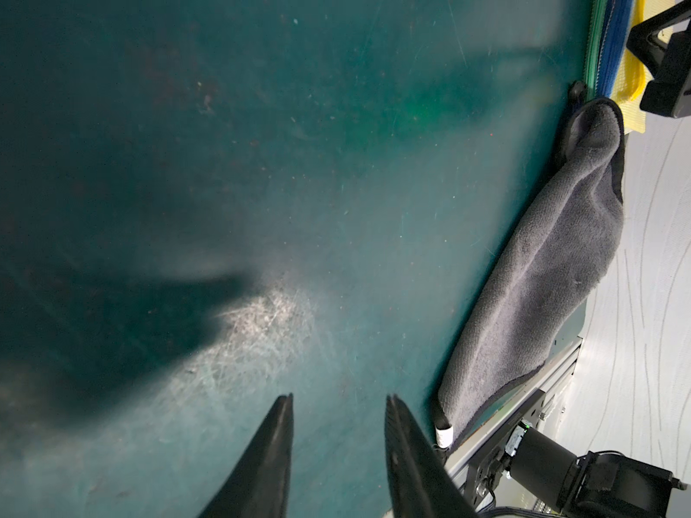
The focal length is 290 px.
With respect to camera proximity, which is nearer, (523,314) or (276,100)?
(276,100)

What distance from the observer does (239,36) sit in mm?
90

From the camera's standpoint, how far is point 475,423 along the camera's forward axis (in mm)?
290

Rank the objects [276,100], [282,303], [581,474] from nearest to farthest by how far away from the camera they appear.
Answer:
[276,100], [282,303], [581,474]

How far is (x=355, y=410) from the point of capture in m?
0.17

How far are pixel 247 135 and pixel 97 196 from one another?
0.152 ft

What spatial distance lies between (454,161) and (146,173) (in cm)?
15.8

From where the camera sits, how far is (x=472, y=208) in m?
0.20

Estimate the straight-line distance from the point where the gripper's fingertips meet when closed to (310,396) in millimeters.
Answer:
56

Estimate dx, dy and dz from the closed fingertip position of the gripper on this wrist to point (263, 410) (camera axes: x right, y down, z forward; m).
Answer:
(-0.036, 0.014, 0.034)

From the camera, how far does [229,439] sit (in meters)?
0.12

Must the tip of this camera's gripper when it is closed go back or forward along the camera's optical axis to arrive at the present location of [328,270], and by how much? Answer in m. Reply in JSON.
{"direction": "forward", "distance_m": 0.039}

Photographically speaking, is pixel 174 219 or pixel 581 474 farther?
pixel 581 474

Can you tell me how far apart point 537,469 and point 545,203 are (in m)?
0.28

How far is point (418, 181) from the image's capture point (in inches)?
6.29

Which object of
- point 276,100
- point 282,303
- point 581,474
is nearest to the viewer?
point 276,100

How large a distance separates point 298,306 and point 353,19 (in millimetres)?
112

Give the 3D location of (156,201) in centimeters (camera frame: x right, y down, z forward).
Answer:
(-5.7, -1.6, 8.7)

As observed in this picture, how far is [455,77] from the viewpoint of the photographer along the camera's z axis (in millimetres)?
159

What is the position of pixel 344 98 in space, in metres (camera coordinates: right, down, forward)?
(0.000, -0.062, 0.119)

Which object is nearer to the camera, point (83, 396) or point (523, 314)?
point (83, 396)

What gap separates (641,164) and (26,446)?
71.7 centimetres

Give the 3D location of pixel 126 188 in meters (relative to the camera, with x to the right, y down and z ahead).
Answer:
(-0.062, -0.019, 0.082)

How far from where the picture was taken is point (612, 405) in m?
0.54

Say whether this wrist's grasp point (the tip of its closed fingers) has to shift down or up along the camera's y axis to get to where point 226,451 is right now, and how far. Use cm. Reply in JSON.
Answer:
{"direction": "down", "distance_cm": 2.7}

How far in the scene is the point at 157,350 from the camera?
9.7 centimetres

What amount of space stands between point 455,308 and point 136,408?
19.7cm
